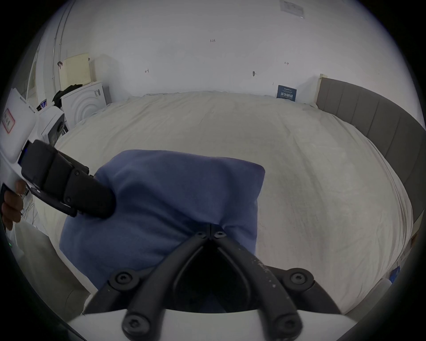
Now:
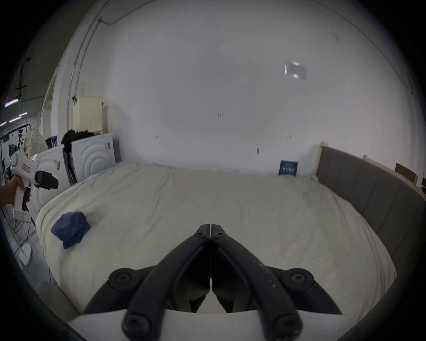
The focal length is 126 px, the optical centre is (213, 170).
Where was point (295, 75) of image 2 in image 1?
[292, 14]
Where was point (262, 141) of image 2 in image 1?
[257, 64]
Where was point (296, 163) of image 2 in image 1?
[295, 90]
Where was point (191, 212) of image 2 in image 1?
[182, 106]
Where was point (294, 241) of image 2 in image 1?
[298, 128]
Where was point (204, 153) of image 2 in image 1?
[196, 77]
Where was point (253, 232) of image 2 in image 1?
[250, 115]
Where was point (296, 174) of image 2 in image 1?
[295, 100]
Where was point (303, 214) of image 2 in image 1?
[304, 116]
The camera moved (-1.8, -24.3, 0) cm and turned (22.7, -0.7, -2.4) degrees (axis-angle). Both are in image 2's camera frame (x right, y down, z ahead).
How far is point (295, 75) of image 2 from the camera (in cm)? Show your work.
In image 1: (292, 14)
Lens distortion: too large to triangulate
Depth ~ 73.5 cm
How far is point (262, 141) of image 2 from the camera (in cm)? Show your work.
In image 1: (257, 64)
Lens distortion: too large to triangulate
Depth ~ 100.2 cm
